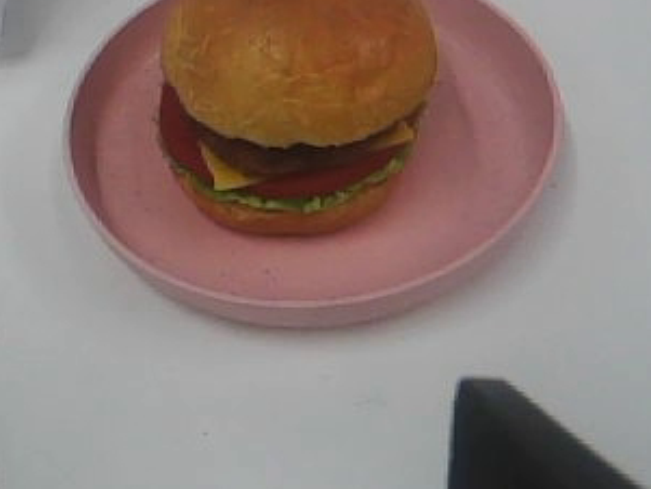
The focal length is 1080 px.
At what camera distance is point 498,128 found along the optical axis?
18.55 inches

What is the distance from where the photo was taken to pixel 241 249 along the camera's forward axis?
44.1 cm

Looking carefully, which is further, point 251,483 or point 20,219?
point 20,219

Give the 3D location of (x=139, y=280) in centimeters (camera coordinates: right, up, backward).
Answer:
(-7.6, -1.5, -43.7)

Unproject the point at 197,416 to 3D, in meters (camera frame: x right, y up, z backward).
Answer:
(-0.047, -0.063, -0.400)

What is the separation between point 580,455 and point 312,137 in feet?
0.962

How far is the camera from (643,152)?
1.576 ft

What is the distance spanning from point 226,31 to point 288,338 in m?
0.121

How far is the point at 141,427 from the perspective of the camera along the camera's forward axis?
398 mm

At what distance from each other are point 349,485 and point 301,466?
0.018 metres

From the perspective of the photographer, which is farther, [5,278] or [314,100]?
[5,278]

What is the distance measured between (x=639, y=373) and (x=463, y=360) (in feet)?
0.202

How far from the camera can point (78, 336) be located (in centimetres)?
42.0

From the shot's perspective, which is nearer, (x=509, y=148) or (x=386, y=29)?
(x=386, y=29)

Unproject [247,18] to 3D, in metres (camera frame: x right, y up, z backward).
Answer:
(-0.027, 0.081, -0.381)

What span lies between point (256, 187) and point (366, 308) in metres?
0.062

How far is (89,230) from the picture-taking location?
452 millimetres

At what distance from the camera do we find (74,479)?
15.15 inches

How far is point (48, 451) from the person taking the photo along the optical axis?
0.391 meters

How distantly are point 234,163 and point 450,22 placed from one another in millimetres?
147

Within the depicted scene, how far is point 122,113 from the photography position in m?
0.477
